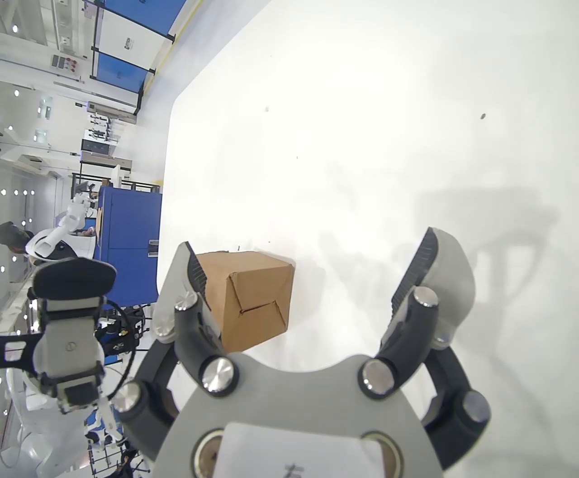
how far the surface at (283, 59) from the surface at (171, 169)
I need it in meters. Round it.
around 0.50 m
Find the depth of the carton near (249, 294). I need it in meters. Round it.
around 0.20 m
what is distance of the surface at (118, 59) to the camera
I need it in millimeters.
around 3878 mm
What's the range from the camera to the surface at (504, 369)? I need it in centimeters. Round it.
around 12 cm
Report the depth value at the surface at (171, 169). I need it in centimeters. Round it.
around 63 cm
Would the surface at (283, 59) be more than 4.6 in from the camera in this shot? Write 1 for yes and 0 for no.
1
